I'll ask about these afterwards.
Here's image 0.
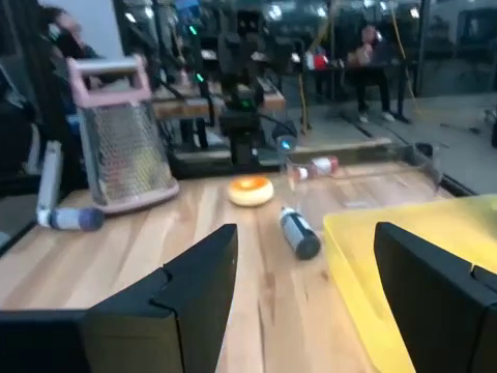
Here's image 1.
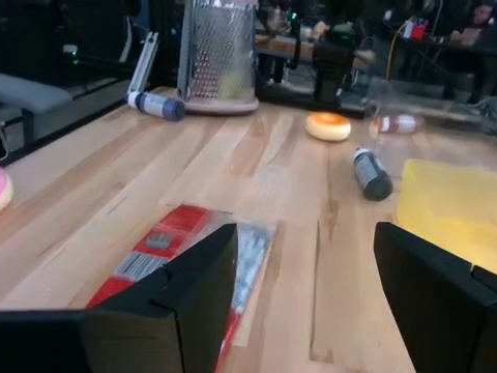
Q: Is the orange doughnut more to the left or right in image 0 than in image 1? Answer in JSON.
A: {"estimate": "left"}
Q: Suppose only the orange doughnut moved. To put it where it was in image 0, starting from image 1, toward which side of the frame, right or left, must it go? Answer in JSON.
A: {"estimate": "left"}
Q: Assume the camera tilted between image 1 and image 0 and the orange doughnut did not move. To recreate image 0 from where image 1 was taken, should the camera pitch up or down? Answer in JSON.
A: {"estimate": "up"}
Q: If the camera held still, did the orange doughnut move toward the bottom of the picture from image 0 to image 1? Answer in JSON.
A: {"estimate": "no"}
